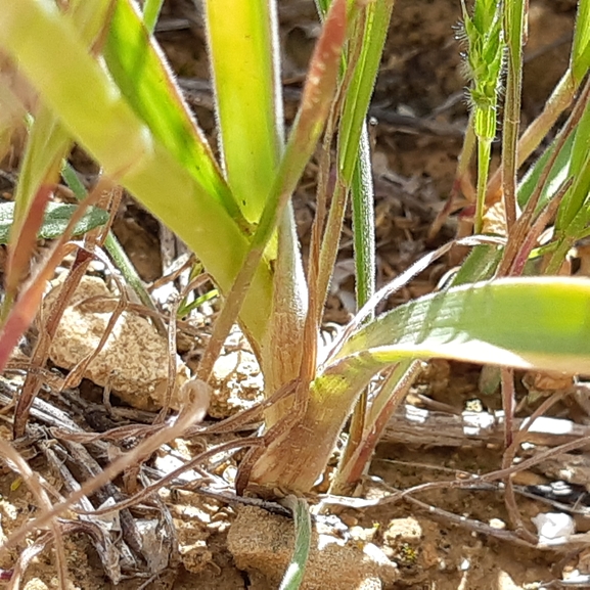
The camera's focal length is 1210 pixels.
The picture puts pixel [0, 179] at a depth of 272 mm.
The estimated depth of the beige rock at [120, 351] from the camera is 234 mm.
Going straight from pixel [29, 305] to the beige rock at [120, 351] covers 87 mm.
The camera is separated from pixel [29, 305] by 147 mm.
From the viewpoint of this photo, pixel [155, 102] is 181 mm away.
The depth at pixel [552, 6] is 308 mm.
